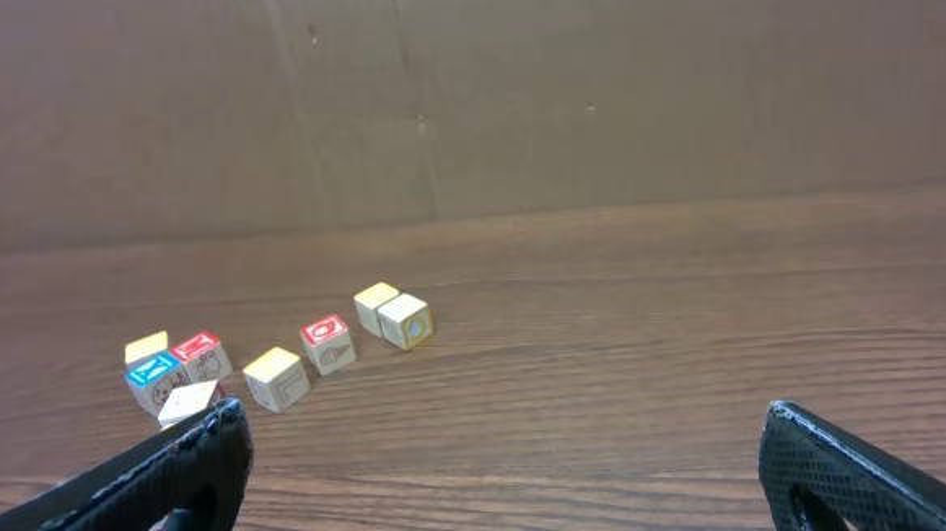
How wide does the wooden block at [275, 377] measure? I need it in cm. Reply in plain English. Around 3.9 centimetres, I'd say.
For this image, determine the depth of the wooden block at [275, 377]. I need it in cm. Reply in plain English. Maybe 36.7 centimetres.
